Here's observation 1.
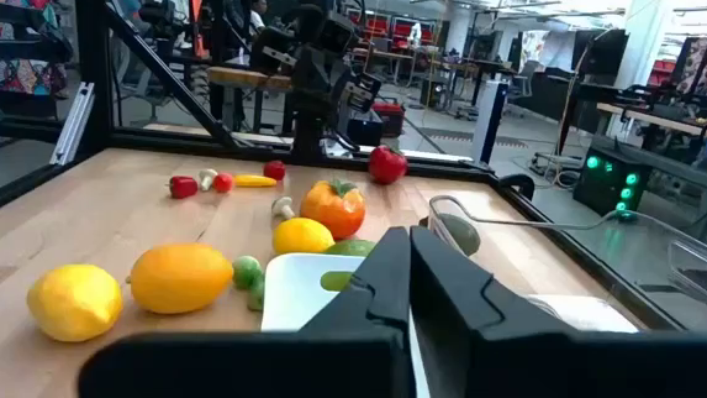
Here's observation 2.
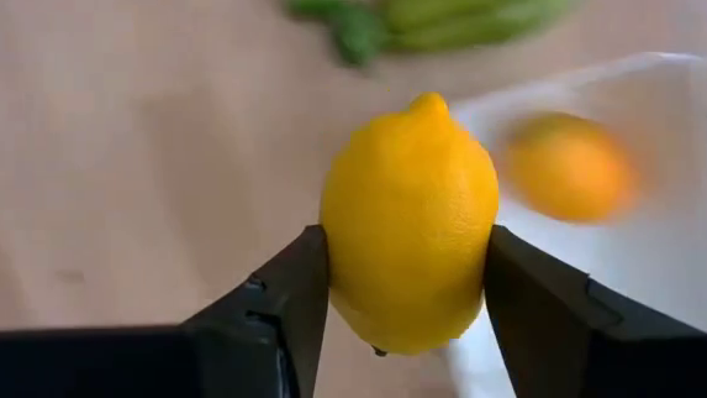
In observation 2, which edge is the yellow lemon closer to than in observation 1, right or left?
Right
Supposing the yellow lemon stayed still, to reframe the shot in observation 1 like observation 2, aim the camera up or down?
Down
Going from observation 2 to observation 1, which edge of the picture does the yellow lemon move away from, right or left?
Right
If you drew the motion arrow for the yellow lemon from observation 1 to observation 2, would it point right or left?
Right
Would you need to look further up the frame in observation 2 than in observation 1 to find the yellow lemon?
Yes
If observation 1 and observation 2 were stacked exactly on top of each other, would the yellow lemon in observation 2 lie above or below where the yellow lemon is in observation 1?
Above
